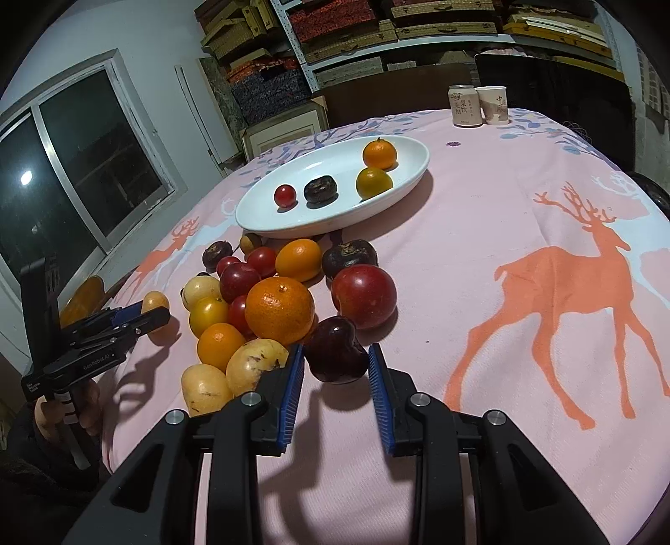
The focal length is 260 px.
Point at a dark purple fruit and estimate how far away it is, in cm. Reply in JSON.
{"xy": [335, 354], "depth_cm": 11.1}
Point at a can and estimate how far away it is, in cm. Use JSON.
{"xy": [463, 105], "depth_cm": 37.3}
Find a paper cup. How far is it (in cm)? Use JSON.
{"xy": [494, 105], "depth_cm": 35.1}
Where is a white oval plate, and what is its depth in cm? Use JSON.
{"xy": [260, 218], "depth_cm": 31.9}
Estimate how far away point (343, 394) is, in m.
0.14
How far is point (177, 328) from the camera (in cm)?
23.4
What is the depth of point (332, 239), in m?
0.25
